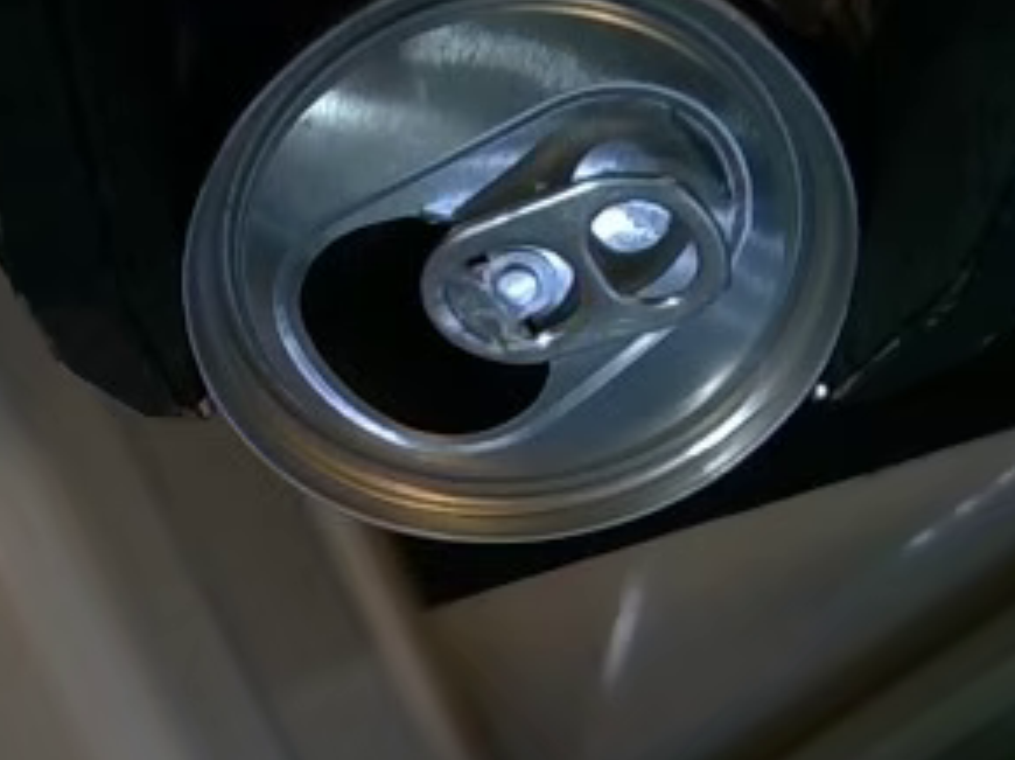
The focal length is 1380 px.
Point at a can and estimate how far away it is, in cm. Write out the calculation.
Pixel: (523, 5)
Edge pixels: (190, 113), (831, 113)
Span in pixels = 831 - 190 = 641 px
Real span ≈ 3.5 cm
Distance from the camera = focal length * real span / span in pixels = 1380 * 3.5 / 641 = 7.5 cm
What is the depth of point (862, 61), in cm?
7.7
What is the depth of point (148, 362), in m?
0.085
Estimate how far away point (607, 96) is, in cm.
7.4
